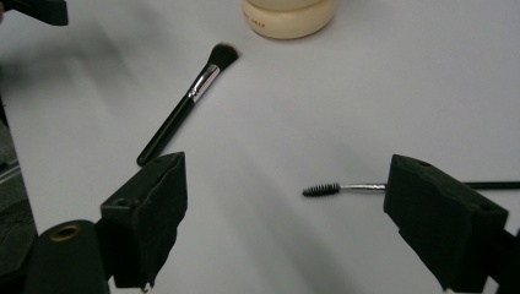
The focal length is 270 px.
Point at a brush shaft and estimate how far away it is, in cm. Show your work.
Position in the image: (157, 143)
Edges: (141, 165), (191, 99)
Apparent size = √((191 - 141)² + (165 - 99)²) = 83 px
Real size ≈ 7.3 cm
Distance from the camera = focal length × real size / apparent size = 270 × 7.3 / 83 = 23.7 cm
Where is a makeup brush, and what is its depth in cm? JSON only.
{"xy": [225, 53], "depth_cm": 26.7}
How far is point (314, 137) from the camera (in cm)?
21.5
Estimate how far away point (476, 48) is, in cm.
24.4
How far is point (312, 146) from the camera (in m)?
0.212
